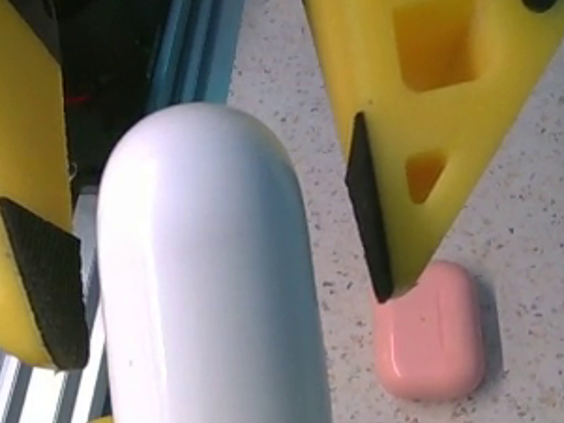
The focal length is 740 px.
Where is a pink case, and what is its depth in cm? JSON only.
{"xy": [435, 334], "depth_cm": 30.0}
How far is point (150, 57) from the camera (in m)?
0.462
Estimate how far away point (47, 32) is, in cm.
11.9
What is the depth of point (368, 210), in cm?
8.3
